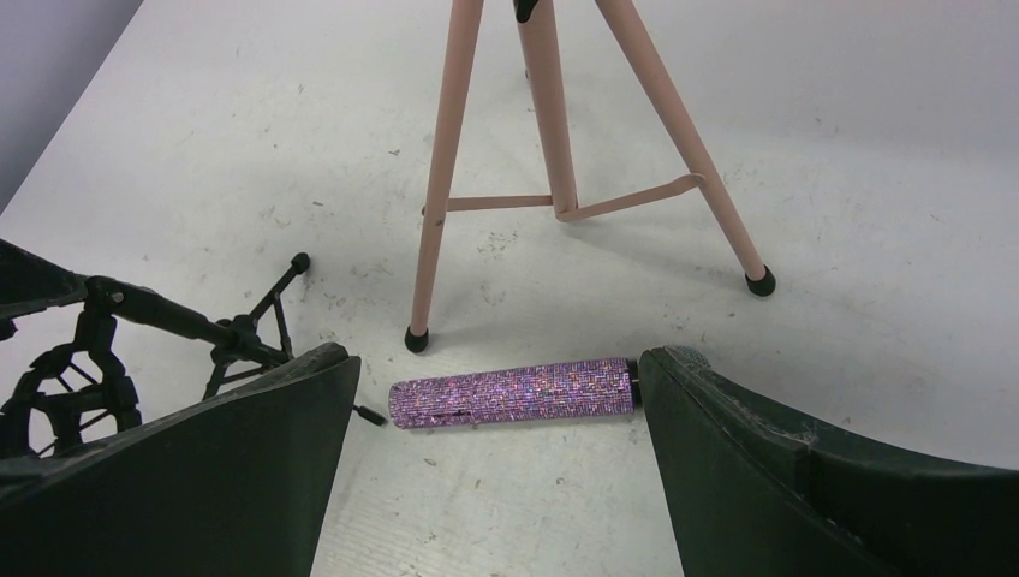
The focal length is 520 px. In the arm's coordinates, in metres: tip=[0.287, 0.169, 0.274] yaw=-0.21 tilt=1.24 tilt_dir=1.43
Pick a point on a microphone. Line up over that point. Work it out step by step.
Microphone: at (589, 387)
Where the gripper would land: (569, 434)
Offset right in the image ≈ 0.018 m
Offset up in the image ≈ 0.028 m
Image right, in the arm's axes = (cos(yaw), sin(yaw)) = (cos(-0.21), sin(-0.21)) = (0.978, -0.208)
Image up, in the arm's axes = (-sin(yaw), cos(yaw)) = (0.208, 0.978)
Move = offset right · image right + offset up · image up = 0.018 · (0.978, -0.208) + 0.028 · (0.208, 0.978) = (0.023, 0.024) m
Goal = tip + move = (0.287, 0.169) + (0.023, 0.024) = (0.310, 0.193) m
Distance to move = √(0.023² + 0.024²) = 0.033 m
Lined up before moving (within 0.02 m)? 0.033 ≥ 0.02, so no
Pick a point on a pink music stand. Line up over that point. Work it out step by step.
Pink music stand: at (758, 283)
Where the gripper would land: (569, 434)
Offset right in the image ≈ 0.150 m
Offset up in the image ≈ 0.107 m
Image right, in the arm's axes = (cos(yaw), sin(yaw)) = (cos(-0.21), sin(-0.21)) = (0.978, -0.208)
Image up, in the arm's axes = (-sin(yaw), cos(yaw)) = (0.208, 0.978)
Move = offset right · image right + offset up · image up = 0.150 · (0.978, -0.208) + 0.107 · (0.208, 0.978) = (0.169, 0.073) m
Goal = tip + move = (0.287, 0.169) + (0.169, 0.073) = (0.456, 0.242) m
Distance to move = √(0.169² + 0.073²) = 0.184 m
Lined up before moving (within 0.02 m)? 0.184 ≥ 0.02, so no
